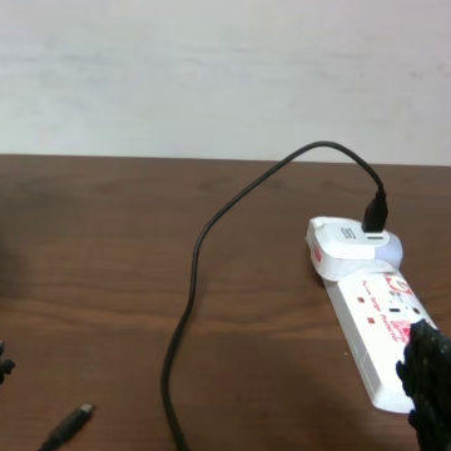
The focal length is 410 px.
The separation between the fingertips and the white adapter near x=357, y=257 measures 27 centimetres.
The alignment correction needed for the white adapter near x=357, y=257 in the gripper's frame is 13 centimetres to the right and 9 centimetres down.
